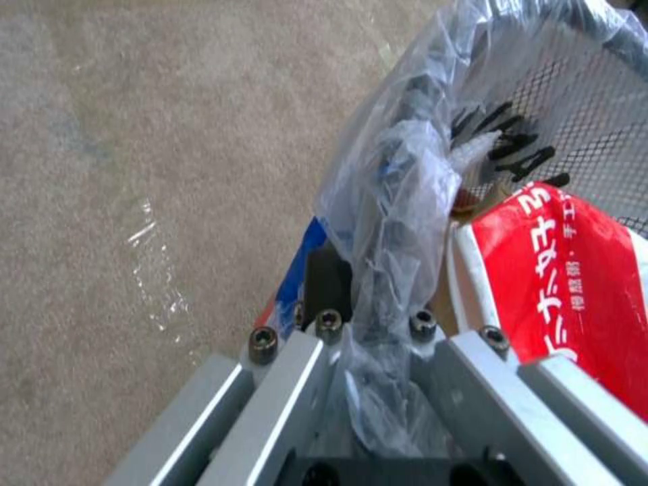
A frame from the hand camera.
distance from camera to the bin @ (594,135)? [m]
0.160m
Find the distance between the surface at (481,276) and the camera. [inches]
4.7in
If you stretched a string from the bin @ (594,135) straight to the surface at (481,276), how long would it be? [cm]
9.8cm
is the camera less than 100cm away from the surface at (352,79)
yep
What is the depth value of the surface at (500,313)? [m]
0.128m
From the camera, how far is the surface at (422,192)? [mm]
100mm
